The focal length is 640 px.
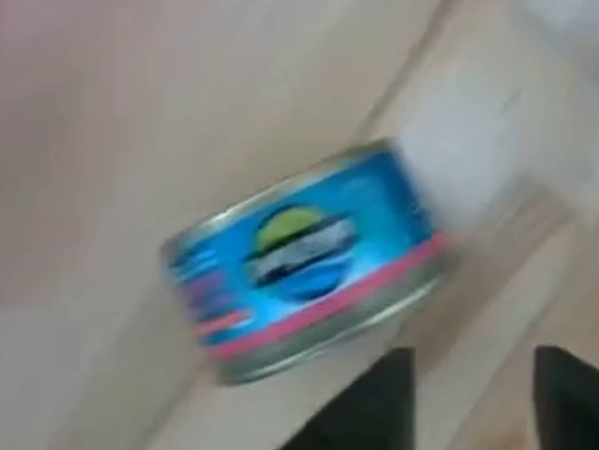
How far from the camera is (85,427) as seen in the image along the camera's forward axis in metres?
0.256

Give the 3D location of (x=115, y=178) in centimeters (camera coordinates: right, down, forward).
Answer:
(-6.5, -1.6, 24.8)

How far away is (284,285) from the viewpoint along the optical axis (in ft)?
0.545

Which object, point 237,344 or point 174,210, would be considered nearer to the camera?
point 237,344

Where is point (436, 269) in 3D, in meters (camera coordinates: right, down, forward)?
(0.038, 0.012, 0.175)

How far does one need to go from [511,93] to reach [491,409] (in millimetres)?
128

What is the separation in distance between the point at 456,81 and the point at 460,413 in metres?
0.133

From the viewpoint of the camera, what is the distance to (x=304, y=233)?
16.6 cm

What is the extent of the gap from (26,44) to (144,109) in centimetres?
4.4

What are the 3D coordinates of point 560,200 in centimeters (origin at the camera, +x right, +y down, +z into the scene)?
(10.4, -1.0, 24.4)

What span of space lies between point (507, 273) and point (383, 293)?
0.331ft

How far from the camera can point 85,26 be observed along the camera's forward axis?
24.3 cm

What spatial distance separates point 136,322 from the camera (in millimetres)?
252

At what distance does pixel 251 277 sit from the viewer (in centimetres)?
16.8

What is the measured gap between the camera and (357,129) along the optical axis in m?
0.244

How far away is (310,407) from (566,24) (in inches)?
7.13

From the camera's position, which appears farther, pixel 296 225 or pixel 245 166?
pixel 245 166

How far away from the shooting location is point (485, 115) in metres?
0.242

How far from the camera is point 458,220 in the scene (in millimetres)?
245

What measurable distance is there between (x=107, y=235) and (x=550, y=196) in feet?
0.555
